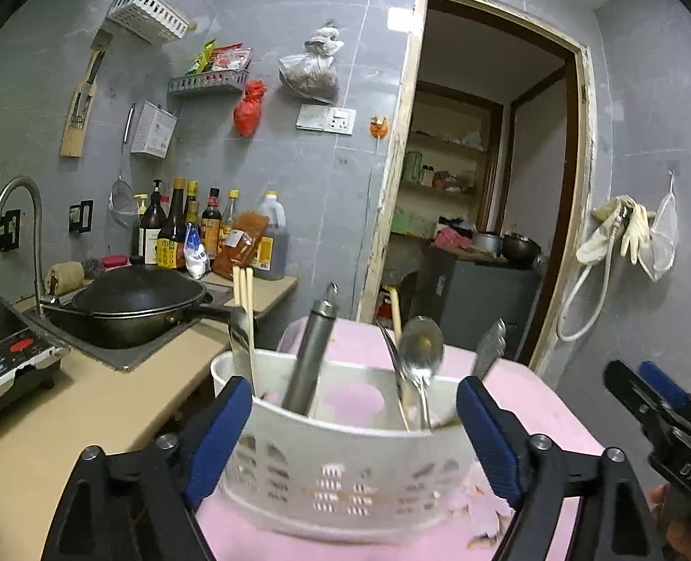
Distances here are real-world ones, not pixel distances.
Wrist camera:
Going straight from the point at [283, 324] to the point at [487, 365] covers 83 cm.
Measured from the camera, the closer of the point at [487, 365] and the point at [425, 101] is the point at [487, 365].
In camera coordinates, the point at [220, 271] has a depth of 78 cm.
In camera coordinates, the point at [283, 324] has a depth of 96 cm.
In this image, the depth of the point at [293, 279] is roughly 90 cm.
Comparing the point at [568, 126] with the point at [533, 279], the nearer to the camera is the point at [568, 126].
